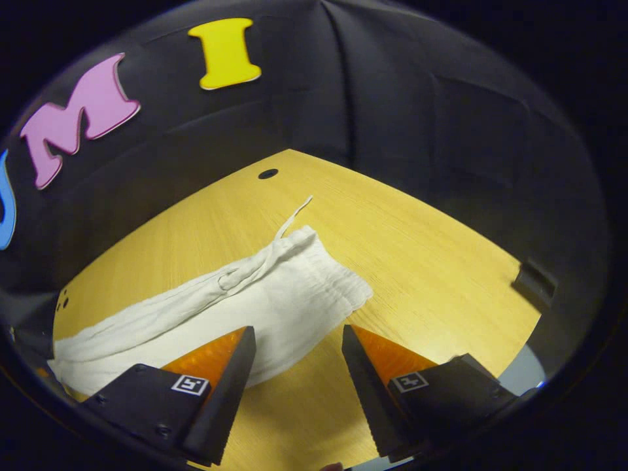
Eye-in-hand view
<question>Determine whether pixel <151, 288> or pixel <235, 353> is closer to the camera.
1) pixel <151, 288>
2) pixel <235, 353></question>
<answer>2</answer>
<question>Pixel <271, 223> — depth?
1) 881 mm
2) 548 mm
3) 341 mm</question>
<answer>3</answer>
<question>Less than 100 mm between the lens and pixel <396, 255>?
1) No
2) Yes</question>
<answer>1</answer>
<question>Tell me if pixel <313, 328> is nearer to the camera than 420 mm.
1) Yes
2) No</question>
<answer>1</answer>
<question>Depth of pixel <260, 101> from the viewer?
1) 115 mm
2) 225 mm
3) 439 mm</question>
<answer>3</answer>
